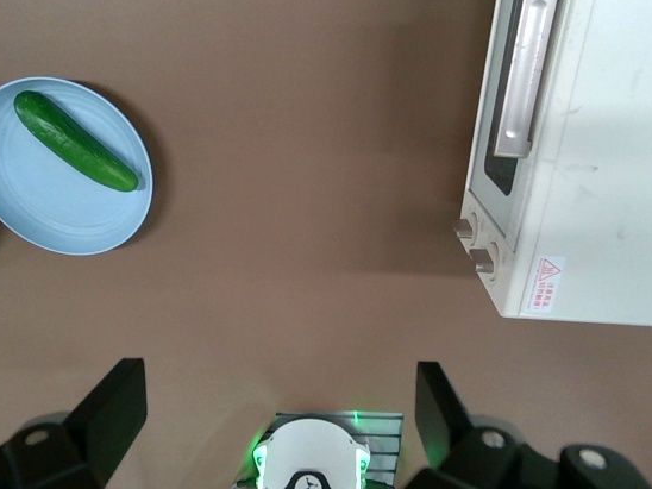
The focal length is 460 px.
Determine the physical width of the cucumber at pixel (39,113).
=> 3.9 cm
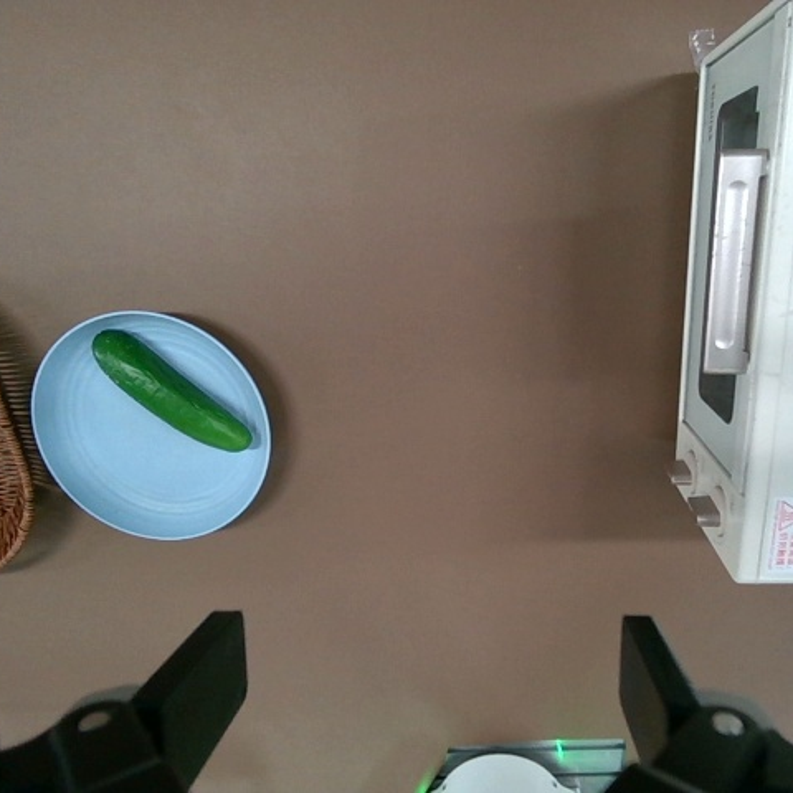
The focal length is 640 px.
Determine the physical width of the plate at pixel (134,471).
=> 22.8 cm
